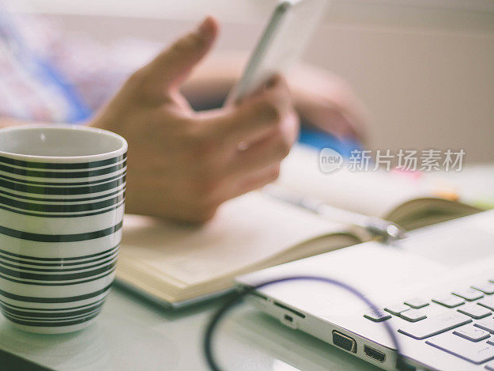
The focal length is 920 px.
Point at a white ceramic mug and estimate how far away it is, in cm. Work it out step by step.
Position in the image: (47, 220)
Edges: (37, 125), (58, 332)
Span in pixels = sqrt((58 - 37)^2 + (332 - 125)^2) = 208 px
Real span: about 10.9 cm
Depth = focal length * real span / span in pixels = 920 * 10.9 / 208 = 48.2 cm
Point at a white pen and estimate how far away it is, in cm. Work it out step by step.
Position in the image: (338, 213)
Edges: (262, 190), (406, 236)
Span in pixels = sqrt((406 - 262)^2 + (236 - 190)^2) = 151 px
Real span: about 10.8 cm
Depth = focal length * real span / span in pixels = 920 * 10.8 / 151 = 65.8 cm
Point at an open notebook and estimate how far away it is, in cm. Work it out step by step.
Position in the image: (269, 229)
Edges: (117, 270), (443, 185)
Span in pixels = sqrt((443 - 117)^2 + (270 - 185)^2) = 337 px
Real span: about 22.6 cm
Depth = focal length * real span / span in pixels = 920 * 22.6 / 337 = 61.7 cm
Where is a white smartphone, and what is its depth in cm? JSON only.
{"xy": [285, 33], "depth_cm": 63.7}
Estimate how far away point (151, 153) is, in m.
0.602
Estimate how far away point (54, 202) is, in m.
0.470
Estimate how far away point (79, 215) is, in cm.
47.4
